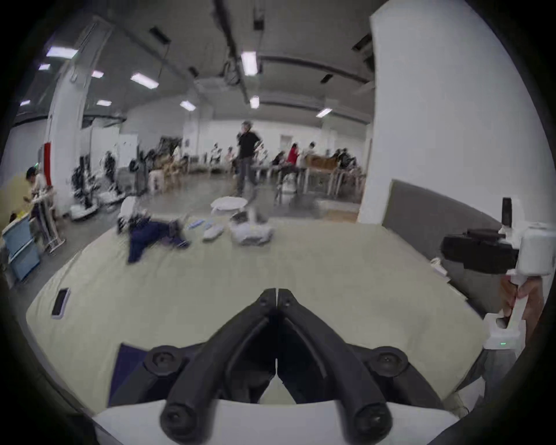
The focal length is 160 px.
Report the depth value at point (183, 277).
18.6 inches
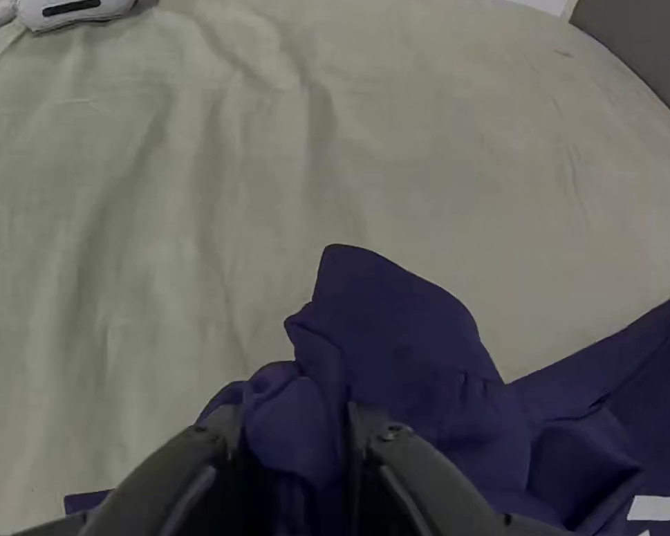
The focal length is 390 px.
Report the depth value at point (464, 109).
12.8 inches
